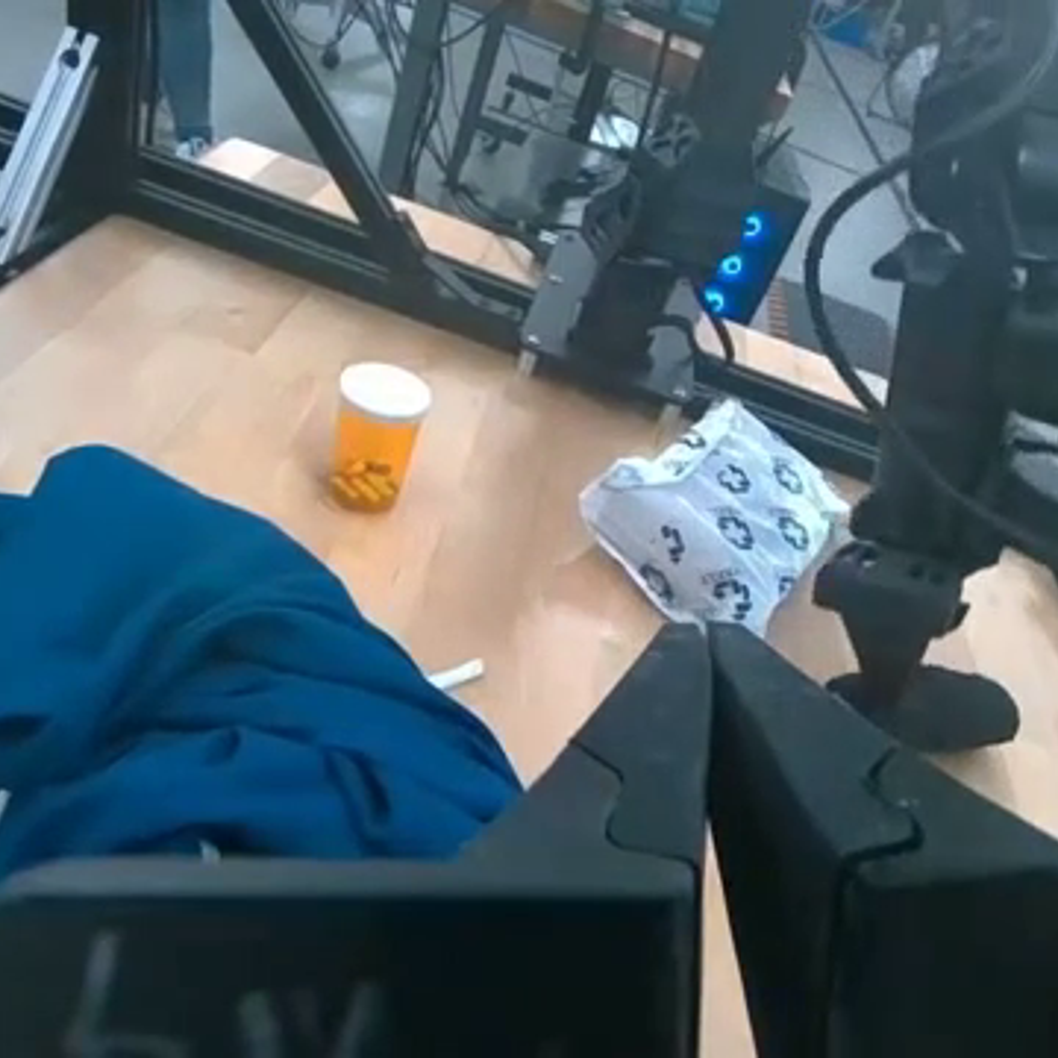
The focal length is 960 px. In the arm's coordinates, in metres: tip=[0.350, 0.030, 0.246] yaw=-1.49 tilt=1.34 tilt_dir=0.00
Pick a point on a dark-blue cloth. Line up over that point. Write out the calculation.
Dark-blue cloth: at (107, 656)
Where the gripper would land: below the picture
Gap right in the picture ≈ -0.110 m
Gap up in the picture ≈ 0.133 m
Picture right, in the arm's axes = (cos(yaw), sin(yaw)) = (cos(-1.49), sin(-1.49)) = (0.081, -0.997)
Picture up, in the arm's axes = (-sin(yaw), cos(yaw)) = (0.997, 0.081)
Move = gap right * picture right + gap up * picture up = -0.110 * (0.081, -0.997) + 0.133 * (0.997, 0.081) = (0.124, 0.120) m
Goal = tip + move = (0.350, 0.030) + (0.124, 0.120) = (0.474, 0.150) m
Length of the move = sqrt(0.124^2 + 0.120^2) = 0.173 m
Lined up before moving (within 0.02 m)? 0.173 >= 0.02, so no
